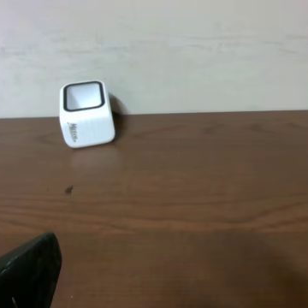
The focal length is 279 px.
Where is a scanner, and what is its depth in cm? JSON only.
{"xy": [87, 113], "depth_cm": 47.6}
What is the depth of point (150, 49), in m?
0.542
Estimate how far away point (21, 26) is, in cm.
53.2
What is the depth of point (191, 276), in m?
0.266
